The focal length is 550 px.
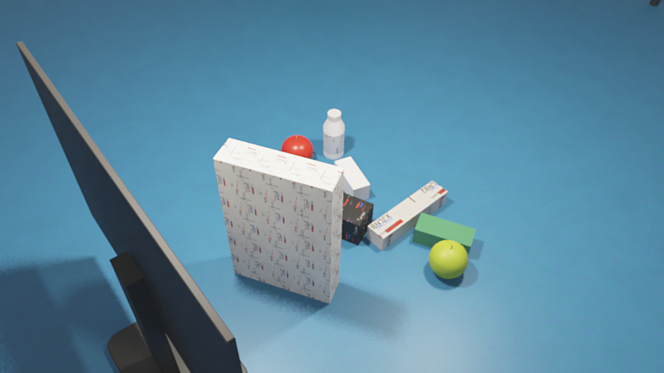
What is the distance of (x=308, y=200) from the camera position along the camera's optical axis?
0.84m

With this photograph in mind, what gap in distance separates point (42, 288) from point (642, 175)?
1.31 meters

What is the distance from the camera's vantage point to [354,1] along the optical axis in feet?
6.15

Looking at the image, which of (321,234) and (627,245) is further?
(627,245)

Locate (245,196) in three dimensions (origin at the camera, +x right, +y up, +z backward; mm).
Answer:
(-140, -16, -887)

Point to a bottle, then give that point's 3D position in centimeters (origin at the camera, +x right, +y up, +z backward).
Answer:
[333,135], at (0.4, 11.6, -125.0)

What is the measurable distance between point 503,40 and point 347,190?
0.85 metres

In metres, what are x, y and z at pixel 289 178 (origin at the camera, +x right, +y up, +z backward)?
(-0.064, 0.012, -0.822)

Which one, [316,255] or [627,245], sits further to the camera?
[627,245]

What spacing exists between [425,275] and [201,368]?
53.9cm

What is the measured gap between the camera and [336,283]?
102.6cm

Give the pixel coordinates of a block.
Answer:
[353, 179]

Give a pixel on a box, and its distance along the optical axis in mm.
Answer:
(281, 217), 892 mm

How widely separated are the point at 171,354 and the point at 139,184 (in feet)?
1.62

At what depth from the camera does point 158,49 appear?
163.6cm

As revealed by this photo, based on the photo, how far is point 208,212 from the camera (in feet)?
3.85

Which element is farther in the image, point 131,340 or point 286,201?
point 131,340

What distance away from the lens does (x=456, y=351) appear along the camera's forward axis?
3.129 ft

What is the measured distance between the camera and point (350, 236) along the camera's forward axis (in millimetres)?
1107

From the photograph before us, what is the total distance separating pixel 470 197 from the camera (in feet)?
4.00
